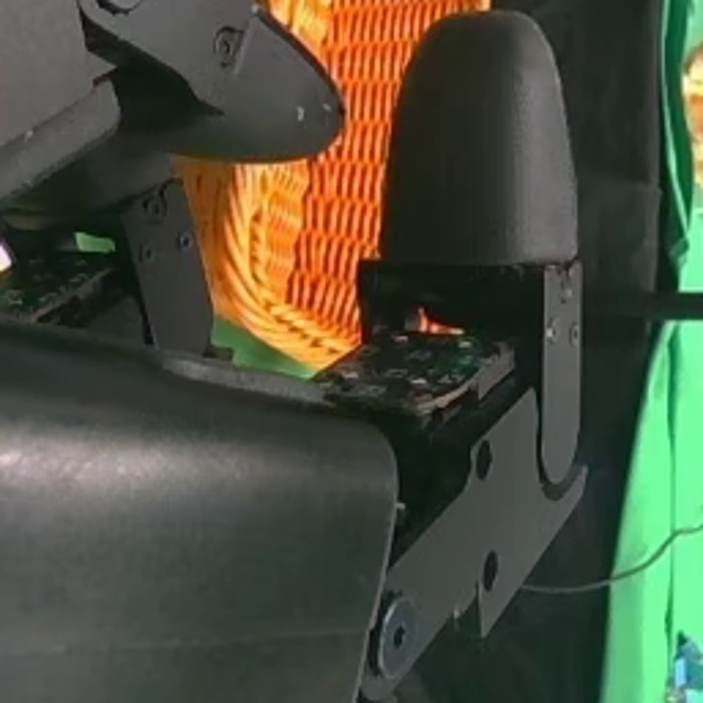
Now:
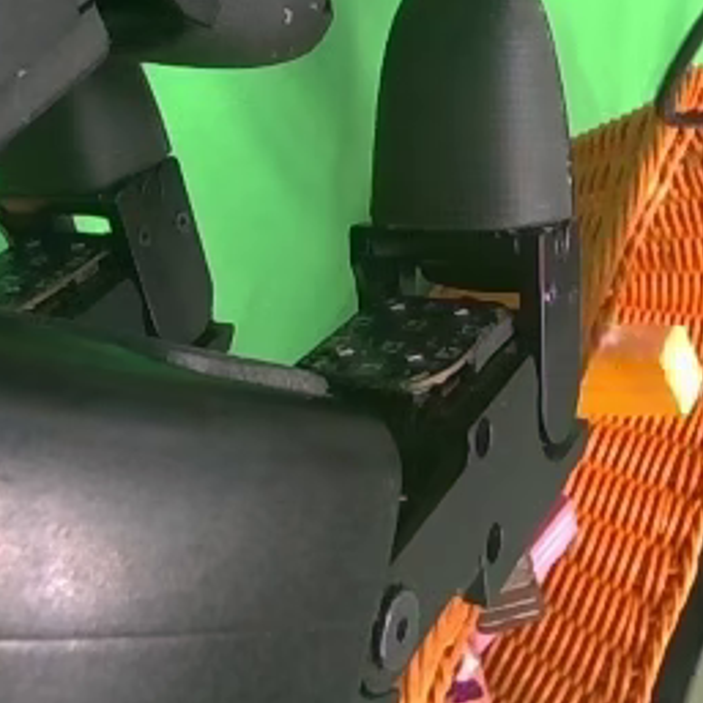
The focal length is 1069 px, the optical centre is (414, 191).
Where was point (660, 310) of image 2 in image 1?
out of view
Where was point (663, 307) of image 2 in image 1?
out of view
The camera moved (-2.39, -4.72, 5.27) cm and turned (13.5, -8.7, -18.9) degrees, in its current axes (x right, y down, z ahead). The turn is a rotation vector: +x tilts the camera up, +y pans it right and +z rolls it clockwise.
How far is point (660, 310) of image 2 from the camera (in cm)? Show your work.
Match in image 1: out of view, so can't triangulate
Estimated depth: about 53.4 cm
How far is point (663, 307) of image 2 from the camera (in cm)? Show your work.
Match in image 1: out of view, so can't triangulate
Estimated depth: about 53.3 cm
